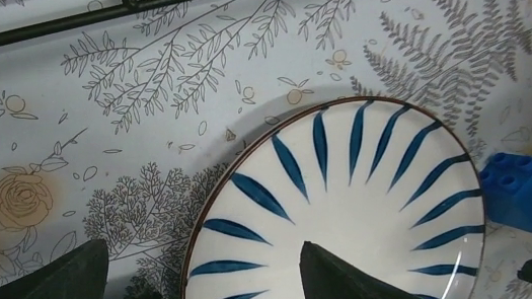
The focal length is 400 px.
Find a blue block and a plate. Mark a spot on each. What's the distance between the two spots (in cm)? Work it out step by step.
Blue block: pixel (510, 176), depth: about 24.3 cm
Plate: pixel (365, 178), depth: about 23.2 cm
Offset across the image: about 9.5 cm
Depth offset = 24.3 - 23.2 = 1.1 cm
Straight-line distance = sqrt(offset across the image^2 + depth offset^2) = sqrt(9.5^2 + 1.1^2) = 9.6 cm
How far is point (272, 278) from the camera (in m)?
0.227
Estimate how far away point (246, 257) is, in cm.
21.8
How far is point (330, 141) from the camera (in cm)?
21.6
